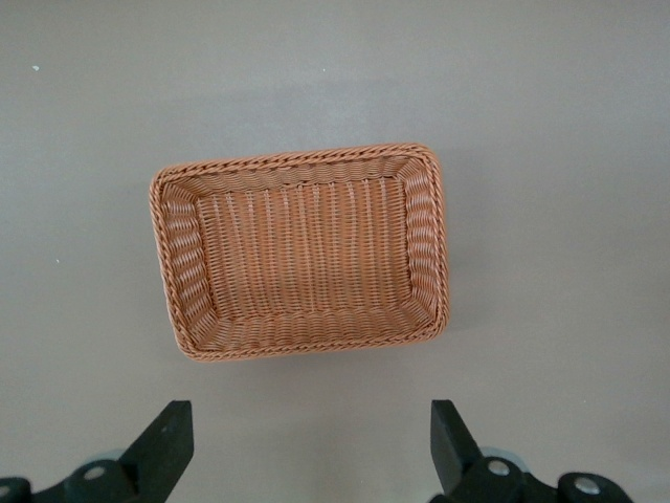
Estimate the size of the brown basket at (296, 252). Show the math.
Physical span ≈ 33.4 cm
Edge pixels: (162, 265), (445, 239)
Span in the image = sqrt((445 - 162)^2 + (265 - 239)^2) = 284 px
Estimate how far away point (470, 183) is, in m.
0.532
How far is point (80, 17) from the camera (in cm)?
48.4
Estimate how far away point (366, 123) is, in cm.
51.5
